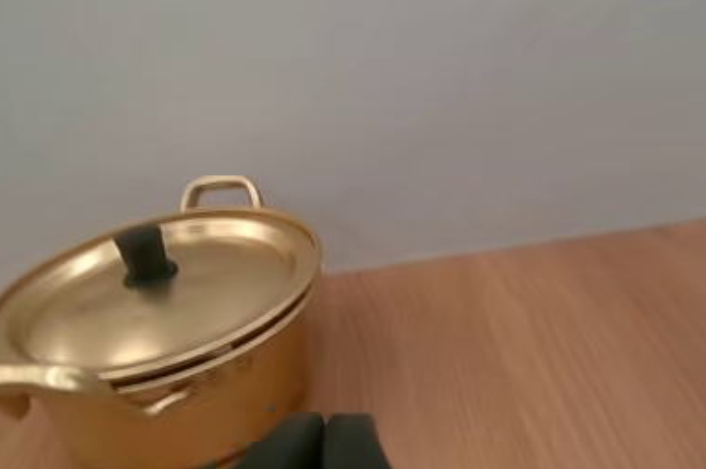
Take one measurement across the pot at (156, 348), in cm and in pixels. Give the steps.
True size ~ 13.9 cm
Opposite edges: (46, 411), (320, 261)
Size in pixels = sqrt((320 - 46)**2 + (411 - 261)**2) = 312 px
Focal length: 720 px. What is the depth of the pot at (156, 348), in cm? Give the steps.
Distance = focal length * true size / size in pixels = 720 * 13.9 / 312 = 32.1 cm
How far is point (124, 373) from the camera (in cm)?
28.8
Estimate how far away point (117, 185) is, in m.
0.473
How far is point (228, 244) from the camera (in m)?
0.405
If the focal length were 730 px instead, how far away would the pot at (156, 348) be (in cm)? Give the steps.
Distance = focal length * true size / size in pixels = 730 * 13.9 / 312 = 32.5 cm
